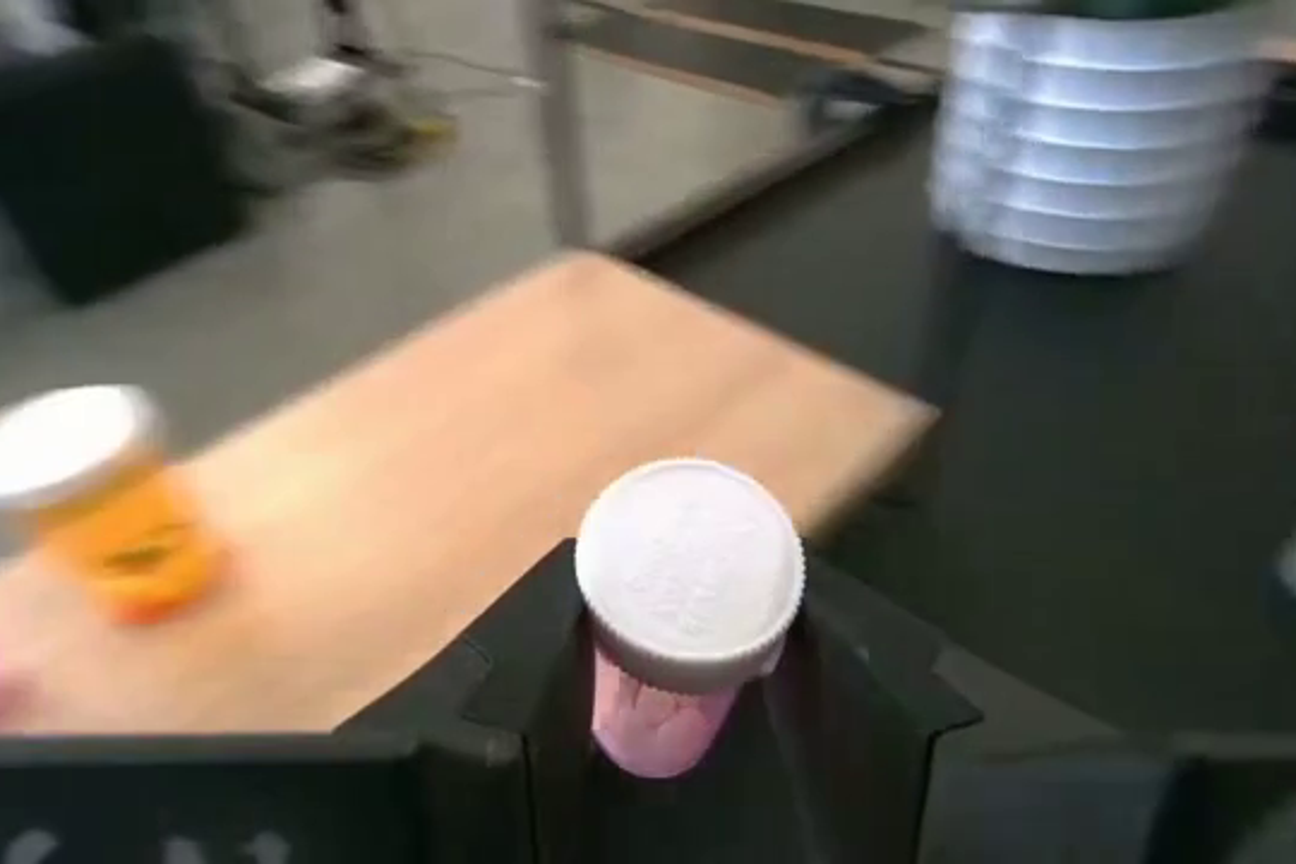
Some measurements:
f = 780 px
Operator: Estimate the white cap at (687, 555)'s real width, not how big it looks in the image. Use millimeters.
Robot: About 25 mm
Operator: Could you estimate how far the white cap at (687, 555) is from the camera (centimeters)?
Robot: About 8.8 cm
